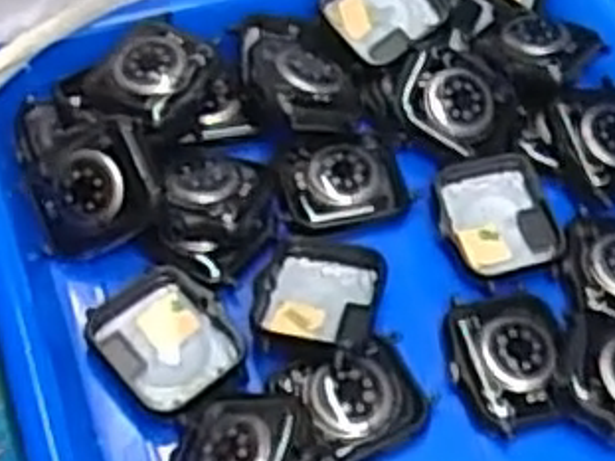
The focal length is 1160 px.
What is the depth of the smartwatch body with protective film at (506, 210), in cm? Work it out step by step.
Edge pixels: (480, 159), (513, 276)
Physical size ≈ 4.1 cm
Size in pixels = √((513 - 480)² + (276 - 159)²) = 122 px
Distance = focal length × physical size / size in pixels = 1160 × 4.1 / 122 = 39.0 cm
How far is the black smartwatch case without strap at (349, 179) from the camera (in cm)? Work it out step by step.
Edge pixels: (280, 195), (400, 172)
Physical size ≈ 4.2 cm
Size in pixels = √((400 - 280)² + (195 - 172)²) = 122 px
Distance = focal length × physical size / size in pixels = 1160 × 4.2 / 122 = 39.9 cm
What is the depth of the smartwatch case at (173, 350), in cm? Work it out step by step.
Edge pixels: (124, 287), (201, 397)
Physical size ≈ 4.1 cm
Size in pixels = √((201 - 124)² + (397 - 287)²) = 134 px
Distance = focal length × physical size / size in pixels = 1160 × 4.1 / 134 = 35.5 cm
